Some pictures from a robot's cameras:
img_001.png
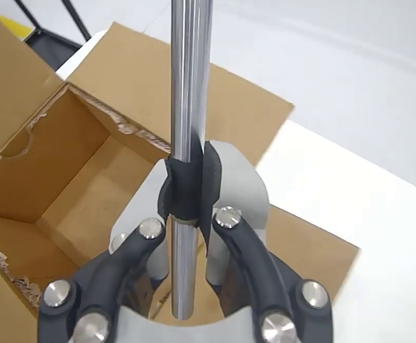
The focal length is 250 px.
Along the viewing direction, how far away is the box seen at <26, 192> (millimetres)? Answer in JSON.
{"value_mm": 393}
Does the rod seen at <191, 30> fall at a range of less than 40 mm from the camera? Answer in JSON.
{"value": false}
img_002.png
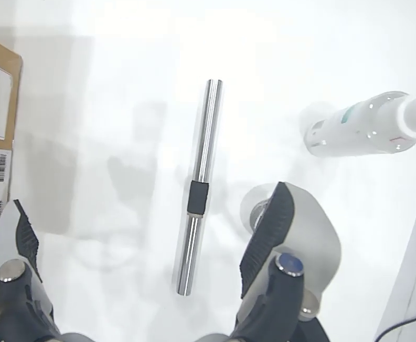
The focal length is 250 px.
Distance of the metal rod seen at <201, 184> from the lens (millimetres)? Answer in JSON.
{"value_mm": 261}
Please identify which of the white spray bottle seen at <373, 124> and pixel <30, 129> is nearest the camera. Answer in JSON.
{"value": "white spray bottle seen at <373, 124>"}
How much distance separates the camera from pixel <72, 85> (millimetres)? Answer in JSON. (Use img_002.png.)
{"value_mm": 265}
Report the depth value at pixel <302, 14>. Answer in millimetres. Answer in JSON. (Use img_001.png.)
{"value_mm": 1387}
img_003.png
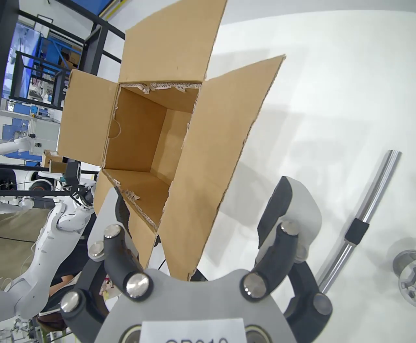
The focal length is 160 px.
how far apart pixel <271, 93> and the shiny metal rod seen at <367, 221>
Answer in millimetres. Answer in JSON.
{"value_mm": 260}
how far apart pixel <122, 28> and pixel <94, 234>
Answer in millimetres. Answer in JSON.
{"value_mm": 3634}
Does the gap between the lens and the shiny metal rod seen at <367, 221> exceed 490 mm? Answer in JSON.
{"value": false}
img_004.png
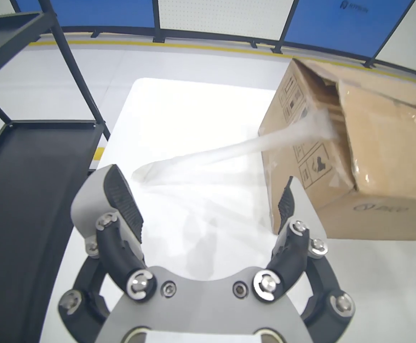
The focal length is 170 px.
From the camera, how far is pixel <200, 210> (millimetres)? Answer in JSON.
{"value_mm": 282}
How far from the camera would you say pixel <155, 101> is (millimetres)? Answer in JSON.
{"value_mm": 419}
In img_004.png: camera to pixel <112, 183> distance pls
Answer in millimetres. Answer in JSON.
{"value_mm": 99}
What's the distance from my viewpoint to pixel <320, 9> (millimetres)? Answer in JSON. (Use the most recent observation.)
{"value_mm": 1717}
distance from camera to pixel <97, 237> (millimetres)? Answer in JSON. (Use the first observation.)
{"value_mm": 425}
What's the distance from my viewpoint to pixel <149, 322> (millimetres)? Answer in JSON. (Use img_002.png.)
{"value_mm": 280}
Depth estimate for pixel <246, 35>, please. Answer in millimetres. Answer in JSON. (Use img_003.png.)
{"value_mm": 335}
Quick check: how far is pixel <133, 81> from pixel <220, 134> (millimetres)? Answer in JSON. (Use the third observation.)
{"value_mm": 295}
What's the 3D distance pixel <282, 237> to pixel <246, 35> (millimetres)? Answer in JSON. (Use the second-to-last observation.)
{"value_mm": 440}
